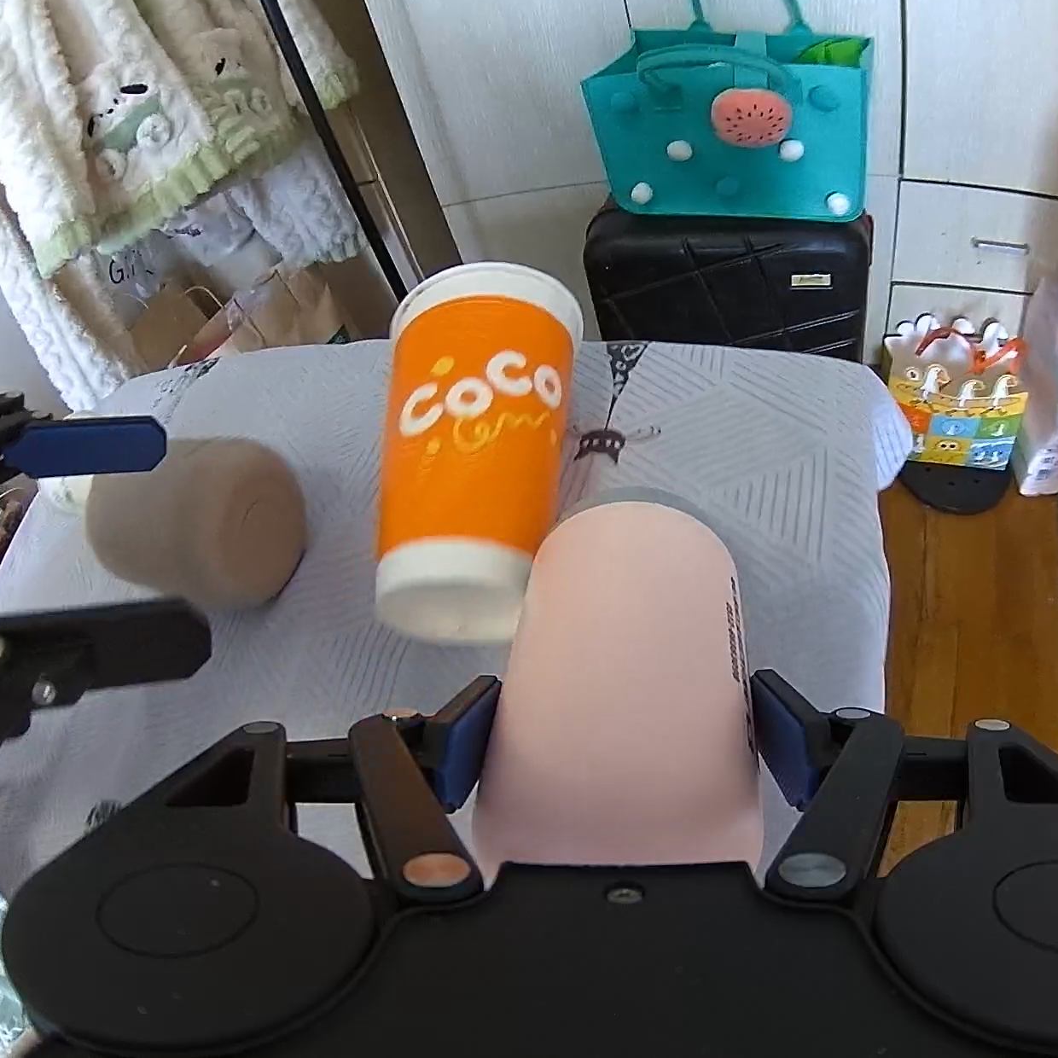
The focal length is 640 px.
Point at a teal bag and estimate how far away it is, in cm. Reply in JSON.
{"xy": [724, 127], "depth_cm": 52.5}
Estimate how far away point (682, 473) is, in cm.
26.4
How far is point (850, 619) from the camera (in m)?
0.215
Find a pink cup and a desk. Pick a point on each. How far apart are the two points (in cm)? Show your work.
Pink cup: at (628, 675), depth ≈ 11.8 cm
Desk: at (785, 426), depth ≈ 26.8 cm
Difference in the image plane ≈ 10.4 cm
Depth difference = 26.8 - 11.8 = 15.0 cm
Distance = √(difference in the image plane² + depth difference²) = √(10.4² + 15.0²) = 18.3 cm
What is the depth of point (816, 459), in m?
0.255
